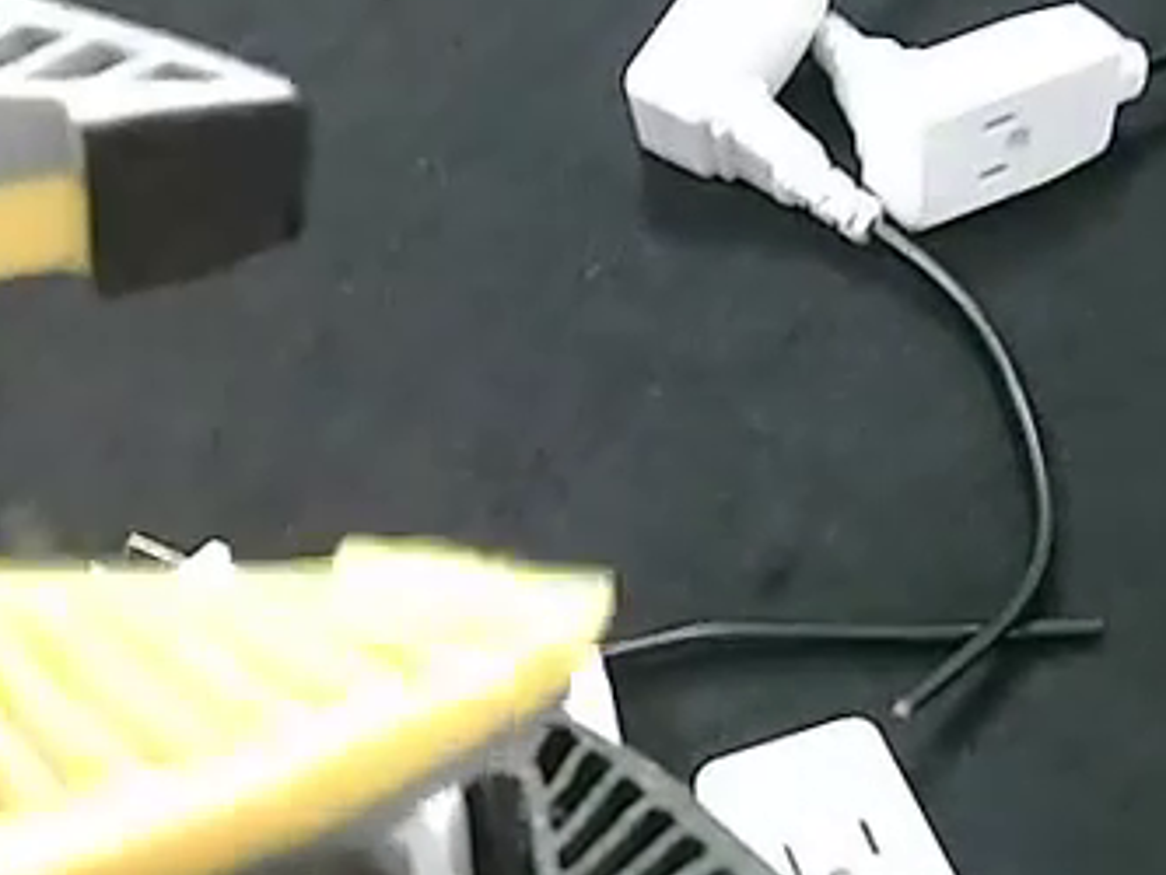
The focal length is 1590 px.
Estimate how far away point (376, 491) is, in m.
0.31
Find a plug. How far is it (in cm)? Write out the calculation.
Position in the image: (971, 120)
Endpoints: (856, 132), (1118, 31)
Span in the image = sqrt((1118 - 856)^2 + (132 - 31)^2) = 281 px
Actual span ≈ 5.3 cm
Depth = focal length * actual span / span in the image = 1590 * 5.3 / 281 = 30.0 cm
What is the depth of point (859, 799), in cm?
23.5
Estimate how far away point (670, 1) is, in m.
0.38
